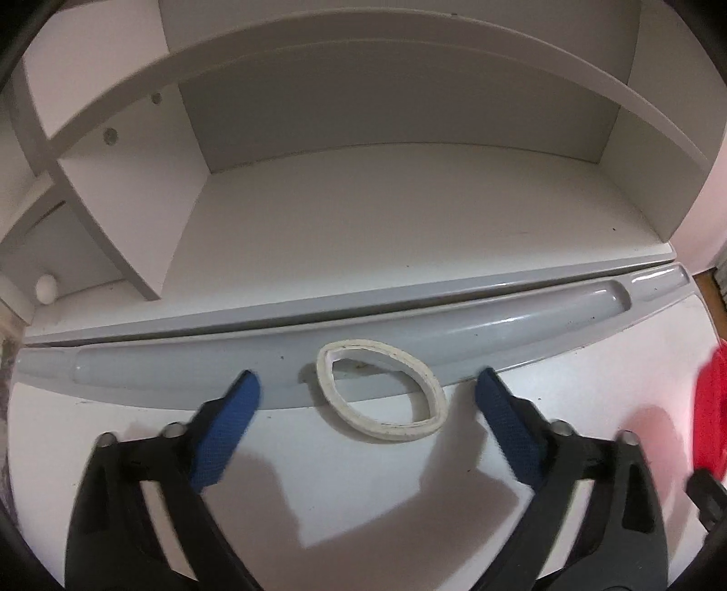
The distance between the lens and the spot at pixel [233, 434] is 0.086 m.
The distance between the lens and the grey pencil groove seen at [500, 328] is 0.143 m.
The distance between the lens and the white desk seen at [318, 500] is 0.099 m.
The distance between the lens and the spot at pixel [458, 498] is 0.097 m.
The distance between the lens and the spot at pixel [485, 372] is 0.109 m.
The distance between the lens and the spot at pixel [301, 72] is 0.170 m.
